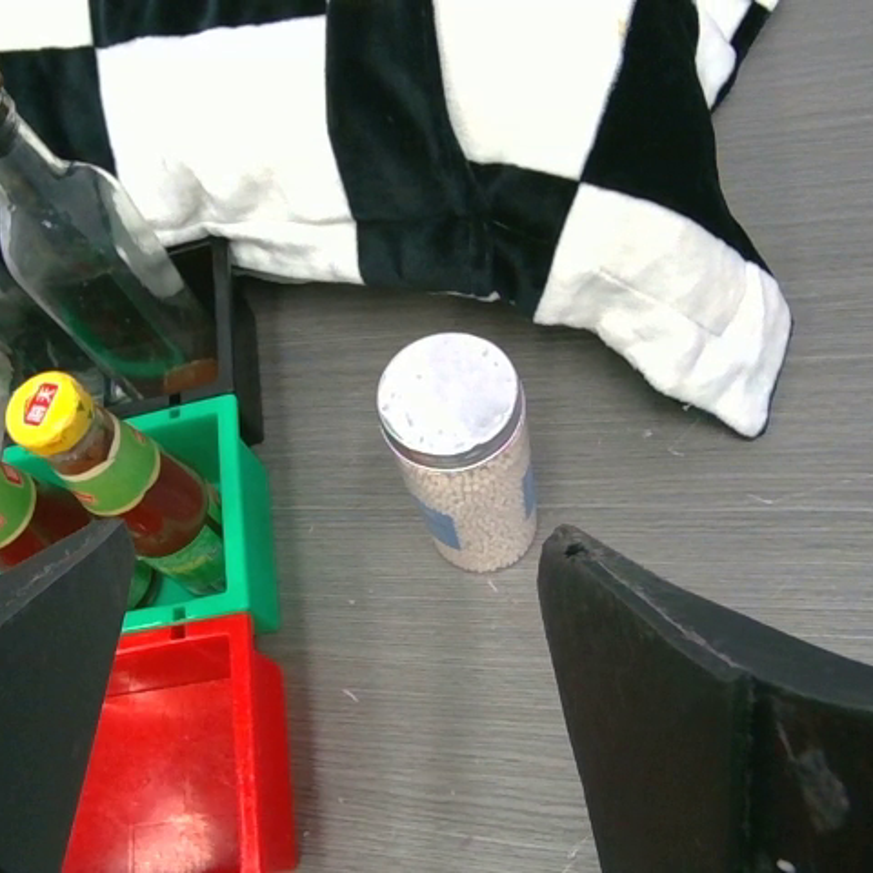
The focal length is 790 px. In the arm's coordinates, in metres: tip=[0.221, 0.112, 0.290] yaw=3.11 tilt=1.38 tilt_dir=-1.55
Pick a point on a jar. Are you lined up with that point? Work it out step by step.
Jar: pixel (451, 391)
Where the gripper would land if it went straight down: (481, 743)
Gap right in the image: about 0.012 m, ignoring height (the point only appears left of the landing spot because of the viewpoint)
Gap up in the image: about 0.111 m
Image right, in the arm's axes = (cos(yaw), sin(yaw)) = (cos(3.11), sin(3.11)) = (-1.000, 0.032)
Image up, in the arm's axes = (-sin(yaw), cos(yaw)) = (-0.032, -1.000)
Move = gap right * image right + gap up * image up = 0.012 * (-1.000, 0.032) + 0.111 * (-0.032, -1.000) = (-0.016, -0.111) m
Target = tip + move = (0.221, 0.112) + (-0.016, -0.111) = (0.205, 0.001) m
Distance to move = sqrt((-0.016)^2 + (-0.111)^2) = 0.112 m
Lined up (within 0.02 m)? 0.112 >= 0.02, so no
